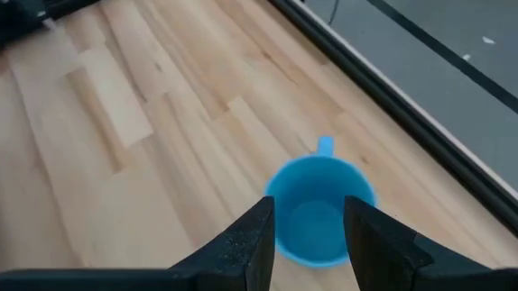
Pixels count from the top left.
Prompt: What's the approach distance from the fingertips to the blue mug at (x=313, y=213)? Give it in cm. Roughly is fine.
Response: 18 centimeters forward.

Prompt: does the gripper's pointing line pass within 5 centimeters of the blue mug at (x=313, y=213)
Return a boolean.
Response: False

